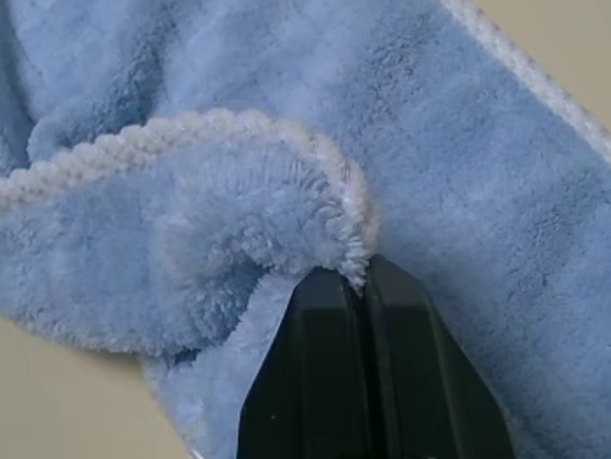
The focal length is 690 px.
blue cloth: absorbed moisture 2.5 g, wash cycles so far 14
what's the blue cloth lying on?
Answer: a plain beige surface
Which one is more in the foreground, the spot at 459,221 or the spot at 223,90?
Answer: spot at 459,221
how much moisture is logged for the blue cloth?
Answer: 2.5 g
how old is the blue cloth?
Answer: Can't tell the cloth's age from a photo.
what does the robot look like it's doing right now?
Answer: It's pinching the edge of a fluffy blue cloth, probably to pick it up or fold it.
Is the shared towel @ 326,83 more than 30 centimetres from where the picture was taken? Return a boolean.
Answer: false
